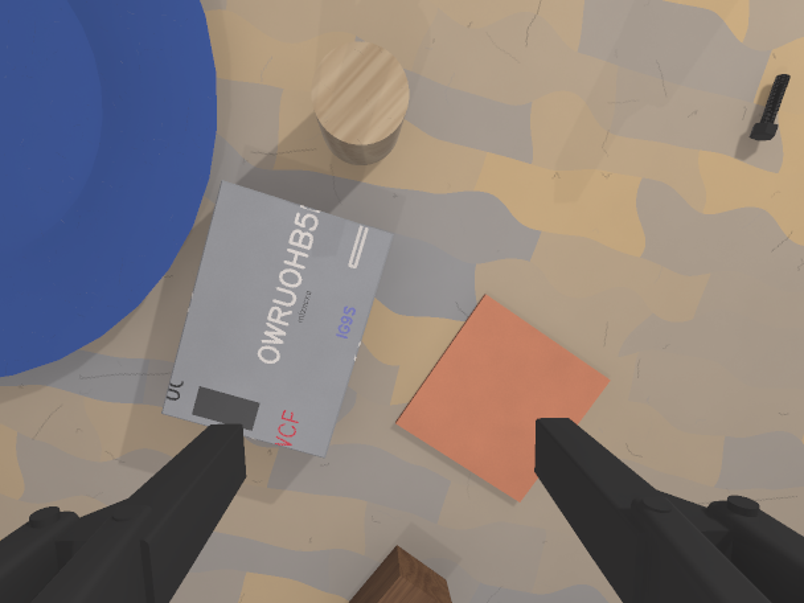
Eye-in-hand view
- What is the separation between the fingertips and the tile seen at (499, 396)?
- Around 12.7 cm to the tile seen at (499, 396).
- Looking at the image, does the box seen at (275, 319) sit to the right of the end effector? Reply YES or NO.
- NO.
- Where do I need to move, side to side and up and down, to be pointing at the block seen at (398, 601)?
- Adjust 0.6 cm to the right and 12.0 cm down.
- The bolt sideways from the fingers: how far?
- Best guess: 18.9 cm to the right.
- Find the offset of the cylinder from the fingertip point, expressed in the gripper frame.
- Move the gripper 1.1 cm to the left, 11.6 cm up and 6.8 cm forward.
